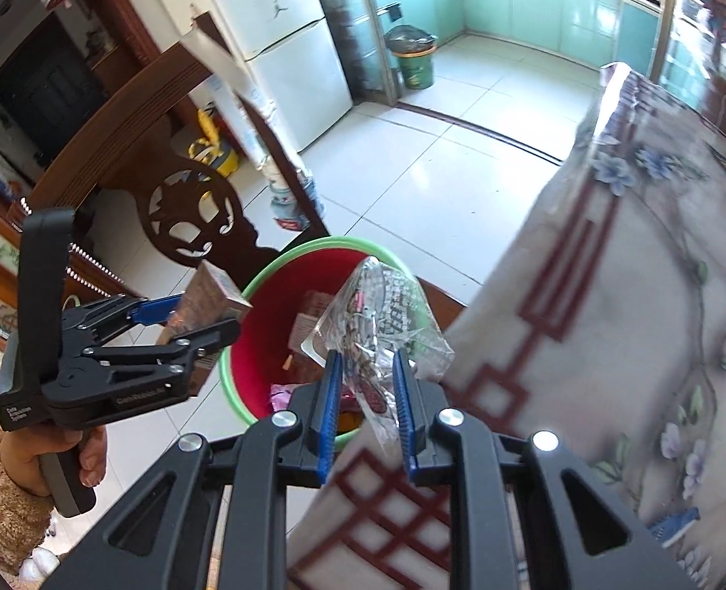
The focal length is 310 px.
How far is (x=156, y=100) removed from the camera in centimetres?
30.4

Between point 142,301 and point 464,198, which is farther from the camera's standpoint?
point 464,198

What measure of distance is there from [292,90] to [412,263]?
1018 mm

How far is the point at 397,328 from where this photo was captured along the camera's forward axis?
0.426ft

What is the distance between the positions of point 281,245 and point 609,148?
119.5 centimetres

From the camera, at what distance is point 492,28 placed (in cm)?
167.2

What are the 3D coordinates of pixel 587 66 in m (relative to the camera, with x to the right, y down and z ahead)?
(1.680, -1.681, 1.376)

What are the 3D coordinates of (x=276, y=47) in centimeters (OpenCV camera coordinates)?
(-39.1, -107.8, 101.4)

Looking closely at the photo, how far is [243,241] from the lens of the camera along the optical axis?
0.529 m

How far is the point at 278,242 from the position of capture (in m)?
1.281

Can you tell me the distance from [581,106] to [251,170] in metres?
1.973

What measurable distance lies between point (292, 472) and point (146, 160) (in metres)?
0.473

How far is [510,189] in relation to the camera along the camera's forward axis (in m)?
1.119

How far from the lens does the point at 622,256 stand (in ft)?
0.665

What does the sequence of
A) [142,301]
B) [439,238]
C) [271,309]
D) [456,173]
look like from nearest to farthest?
[142,301] → [271,309] → [439,238] → [456,173]

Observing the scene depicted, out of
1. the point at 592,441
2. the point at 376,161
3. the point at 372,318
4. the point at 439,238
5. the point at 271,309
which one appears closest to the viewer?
the point at 372,318

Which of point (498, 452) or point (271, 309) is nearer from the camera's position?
point (498, 452)

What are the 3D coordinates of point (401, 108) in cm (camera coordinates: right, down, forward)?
(21.0, -102.8, 150.1)

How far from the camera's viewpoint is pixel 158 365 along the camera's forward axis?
13.3 cm

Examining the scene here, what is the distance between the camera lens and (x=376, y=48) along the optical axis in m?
1.224

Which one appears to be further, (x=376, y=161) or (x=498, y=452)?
(x=376, y=161)

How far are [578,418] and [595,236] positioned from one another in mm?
157

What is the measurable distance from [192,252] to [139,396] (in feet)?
1.363
